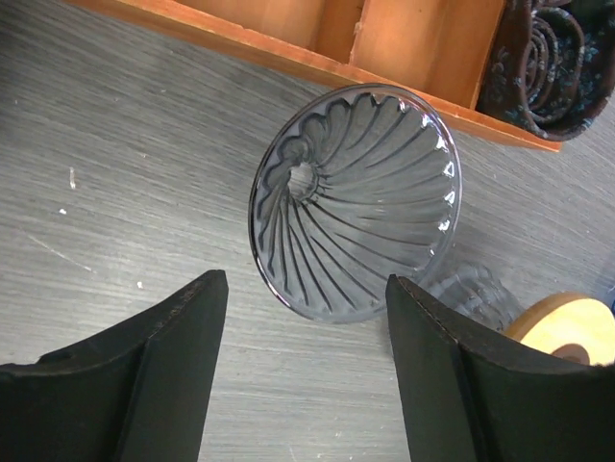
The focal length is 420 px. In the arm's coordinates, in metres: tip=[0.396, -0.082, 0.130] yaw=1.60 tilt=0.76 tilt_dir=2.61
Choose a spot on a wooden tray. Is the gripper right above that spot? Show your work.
Wooden tray: at (413, 43)
Going straight down, the gripper lands at: (272, 260)
Gap right in the image: about 0.125 m
Gap up in the image: about 0.104 m
Image right, in the arm's axes = (cos(yaw), sin(yaw)) = (cos(1.60), sin(1.60)) = (-0.029, 1.000)
Image up, in the arm's axes = (-sin(yaw), cos(yaw)) = (-1.000, -0.029)
Move = gap right * image right + gap up * image up = 0.125 * (-0.029, 1.000) + 0.104 * (-1.000, -0.029) = (-0.108, 0.122) m
New position = tip + move = (0.396, -0.082) + (-0.108, 0.122) = (0.288, 0.040) m
Distance to move = sqrt((-0.108)^2 + 0.122^2) = 0.163 m
Lined up (within 0.02 m)? 0.163 >= 0.02, so no
